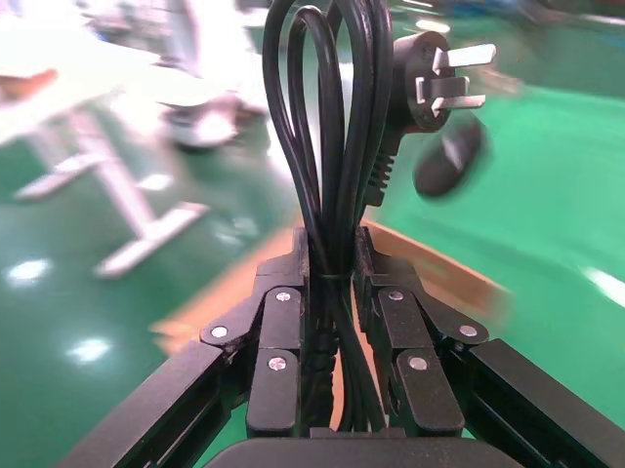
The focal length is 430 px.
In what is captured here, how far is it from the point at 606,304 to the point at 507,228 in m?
0.135

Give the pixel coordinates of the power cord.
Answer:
[330, 127]

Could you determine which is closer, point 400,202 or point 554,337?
point 554,337

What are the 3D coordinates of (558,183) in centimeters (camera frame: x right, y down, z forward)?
(32.1, -6.6, 55.9)

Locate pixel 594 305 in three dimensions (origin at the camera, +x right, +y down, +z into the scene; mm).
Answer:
(292, 74, 440)

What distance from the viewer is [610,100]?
659 millimetres

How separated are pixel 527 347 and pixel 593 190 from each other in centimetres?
24.8

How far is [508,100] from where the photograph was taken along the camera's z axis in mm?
707

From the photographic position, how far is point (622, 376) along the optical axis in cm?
39.1

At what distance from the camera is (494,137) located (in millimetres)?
649

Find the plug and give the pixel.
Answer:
(425, 79)

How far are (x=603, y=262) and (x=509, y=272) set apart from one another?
0.099 meters

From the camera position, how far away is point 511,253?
501 mm

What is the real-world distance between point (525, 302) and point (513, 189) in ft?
0.580

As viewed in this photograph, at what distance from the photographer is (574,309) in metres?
0.442

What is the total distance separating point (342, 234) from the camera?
145 mm

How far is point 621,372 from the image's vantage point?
0.393 meters
